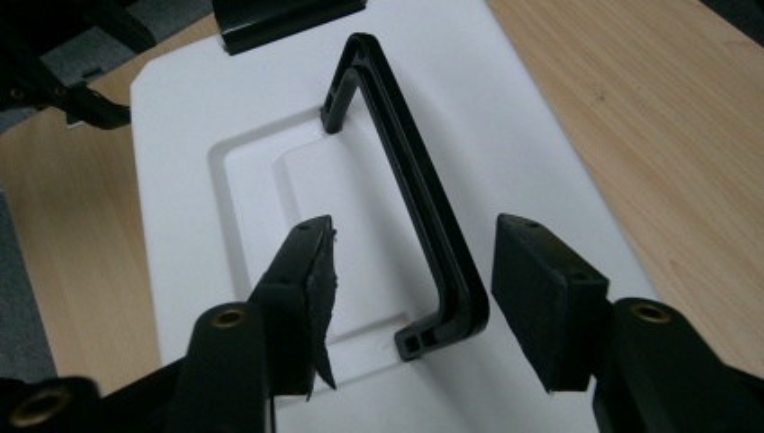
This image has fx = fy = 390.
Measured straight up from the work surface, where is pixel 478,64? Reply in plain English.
Its height is 5.5 inches.
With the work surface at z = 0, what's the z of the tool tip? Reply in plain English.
The drop is 7.0 inches.
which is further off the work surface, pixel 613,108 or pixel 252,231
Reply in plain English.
Pixel 252,231 is higher.
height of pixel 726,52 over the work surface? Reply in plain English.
It's 0.0 inches up.
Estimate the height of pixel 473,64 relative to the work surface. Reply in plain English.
Its height is 5.5 inches.
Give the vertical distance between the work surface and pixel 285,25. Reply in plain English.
Its height is 5.7 inches.
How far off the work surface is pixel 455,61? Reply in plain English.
It's 5.5 inches up.
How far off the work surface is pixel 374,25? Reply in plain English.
Its height is 5.5 inches.
